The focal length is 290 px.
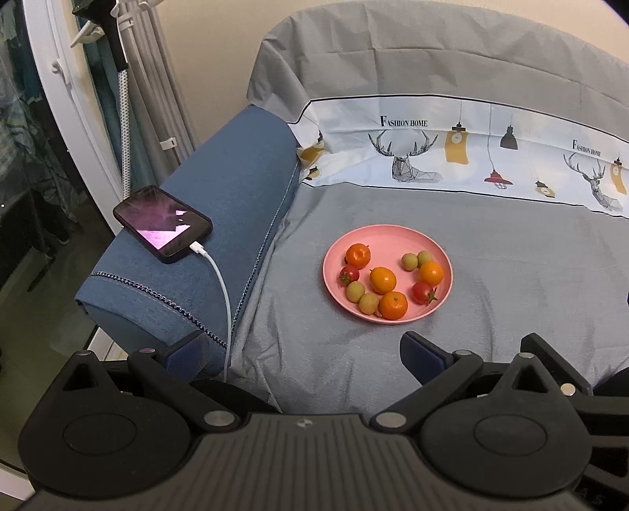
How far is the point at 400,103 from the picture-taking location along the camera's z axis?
2.081 ft

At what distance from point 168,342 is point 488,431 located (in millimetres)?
290

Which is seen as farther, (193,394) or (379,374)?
(379,374)

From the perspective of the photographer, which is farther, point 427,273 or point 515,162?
point 515,162

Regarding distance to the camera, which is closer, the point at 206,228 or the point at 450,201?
the point at 206,228

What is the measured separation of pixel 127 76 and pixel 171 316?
0.71 m

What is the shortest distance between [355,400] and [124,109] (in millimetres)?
821

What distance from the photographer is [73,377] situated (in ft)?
0.22

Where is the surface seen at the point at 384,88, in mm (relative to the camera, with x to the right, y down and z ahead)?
(192, -436, 623)

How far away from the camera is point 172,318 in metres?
0.28

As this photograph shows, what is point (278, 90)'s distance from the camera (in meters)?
0.66

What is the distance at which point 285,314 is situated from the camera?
1.355 feet

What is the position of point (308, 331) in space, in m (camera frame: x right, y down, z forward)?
(0.000, 0.094, 0.392)

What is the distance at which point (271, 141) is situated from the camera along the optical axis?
57.5 centimetres

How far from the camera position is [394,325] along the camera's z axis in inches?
15.05

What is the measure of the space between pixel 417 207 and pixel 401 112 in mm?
278

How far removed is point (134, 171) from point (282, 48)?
57.0cm

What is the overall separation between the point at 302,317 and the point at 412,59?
2.132 feet

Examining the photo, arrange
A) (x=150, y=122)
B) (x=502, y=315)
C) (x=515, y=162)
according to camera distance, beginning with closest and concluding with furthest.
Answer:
(x=502, y=315)
(x=515, y=162)
(x=150, y=122)

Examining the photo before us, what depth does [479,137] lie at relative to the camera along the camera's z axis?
63.7 centimetres

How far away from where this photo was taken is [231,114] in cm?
96.5

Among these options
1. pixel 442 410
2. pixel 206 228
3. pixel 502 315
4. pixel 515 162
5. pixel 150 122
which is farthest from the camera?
pixel 150 122

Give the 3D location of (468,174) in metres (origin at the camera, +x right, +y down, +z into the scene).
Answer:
(0.398, -0.217, 0.623)
